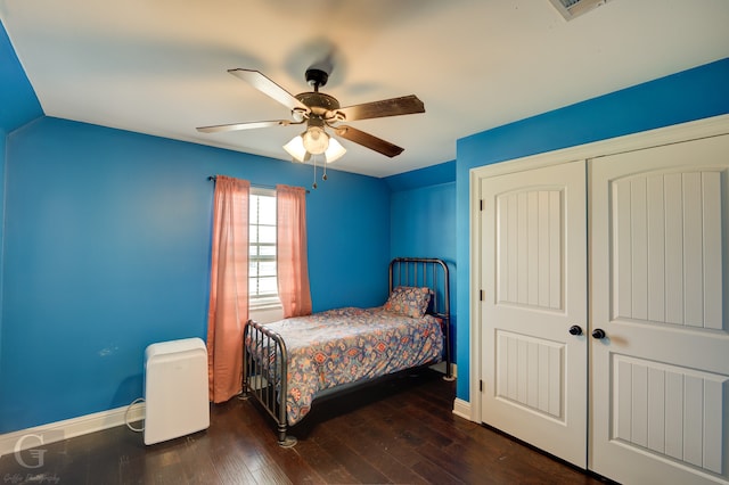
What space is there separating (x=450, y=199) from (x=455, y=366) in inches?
78.4

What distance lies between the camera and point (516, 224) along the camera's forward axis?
8.23ft

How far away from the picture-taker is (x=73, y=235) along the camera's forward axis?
2553mm

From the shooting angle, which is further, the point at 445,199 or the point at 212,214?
the point at 445,199

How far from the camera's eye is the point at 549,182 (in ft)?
7.64

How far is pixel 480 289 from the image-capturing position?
9.01 ft

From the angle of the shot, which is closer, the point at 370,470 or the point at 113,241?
the point at 370,470

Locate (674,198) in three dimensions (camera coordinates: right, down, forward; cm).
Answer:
(176, -25, 182)

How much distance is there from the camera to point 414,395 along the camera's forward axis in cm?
328

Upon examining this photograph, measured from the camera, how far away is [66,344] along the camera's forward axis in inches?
98.9

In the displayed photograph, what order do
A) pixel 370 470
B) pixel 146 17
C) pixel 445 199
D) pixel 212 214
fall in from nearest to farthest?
pixel 146 17 < pixel 370 470 < pixel 212 214 < pixel 445 199

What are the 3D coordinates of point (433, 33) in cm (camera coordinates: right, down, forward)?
(32, -97, 149)

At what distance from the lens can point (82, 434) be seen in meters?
2.52

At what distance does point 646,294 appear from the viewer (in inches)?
75.8

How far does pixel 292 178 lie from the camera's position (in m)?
3.75

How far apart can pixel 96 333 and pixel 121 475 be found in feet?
3.68

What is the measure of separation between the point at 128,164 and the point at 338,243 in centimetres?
231

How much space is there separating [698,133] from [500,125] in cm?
117

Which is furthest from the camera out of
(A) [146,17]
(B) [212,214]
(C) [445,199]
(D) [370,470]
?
(C) [445,199]

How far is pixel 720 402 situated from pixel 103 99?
410cm

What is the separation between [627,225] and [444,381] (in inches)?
96.1

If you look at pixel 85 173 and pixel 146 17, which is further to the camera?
pixel 85 173

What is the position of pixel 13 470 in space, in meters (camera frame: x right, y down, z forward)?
(-2.29, 1.49, 2.10)
